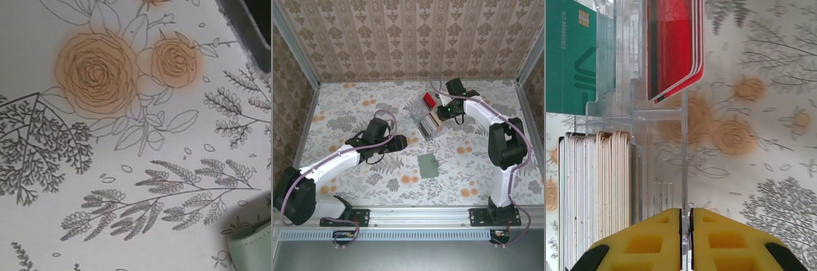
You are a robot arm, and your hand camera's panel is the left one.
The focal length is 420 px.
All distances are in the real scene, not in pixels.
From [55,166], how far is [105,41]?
0.208 ft

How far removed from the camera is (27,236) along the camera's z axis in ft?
0.603

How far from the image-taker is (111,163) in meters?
0.200

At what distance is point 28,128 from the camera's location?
7.39 inches

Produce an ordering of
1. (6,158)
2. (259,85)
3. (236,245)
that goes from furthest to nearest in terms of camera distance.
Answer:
(259,85) > (236,245) > (6,158)

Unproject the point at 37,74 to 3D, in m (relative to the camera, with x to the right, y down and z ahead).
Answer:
(-0.042, -0.026, 0.191)

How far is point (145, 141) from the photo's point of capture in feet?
0.682

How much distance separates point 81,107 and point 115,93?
0.018 m

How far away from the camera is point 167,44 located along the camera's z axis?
0.712 ft

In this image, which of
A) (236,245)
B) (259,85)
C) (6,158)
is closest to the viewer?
(6,158)

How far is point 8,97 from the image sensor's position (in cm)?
18.6

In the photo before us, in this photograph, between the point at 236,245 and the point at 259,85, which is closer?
the point at 236,245

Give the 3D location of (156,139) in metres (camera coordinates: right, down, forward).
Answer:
(0.011, 0.002, 0.210)

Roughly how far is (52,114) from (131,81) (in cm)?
4.2

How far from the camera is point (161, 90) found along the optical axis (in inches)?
8.41

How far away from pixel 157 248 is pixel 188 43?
0.107 metres

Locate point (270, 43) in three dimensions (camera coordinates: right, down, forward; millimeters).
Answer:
(74, -50, 221)

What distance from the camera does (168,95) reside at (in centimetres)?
21.5

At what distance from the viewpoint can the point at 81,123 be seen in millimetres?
196

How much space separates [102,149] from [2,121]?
0.044 metres

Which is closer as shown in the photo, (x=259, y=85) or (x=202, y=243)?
(x=202, y=243)

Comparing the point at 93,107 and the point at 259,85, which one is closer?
the point at 93,107
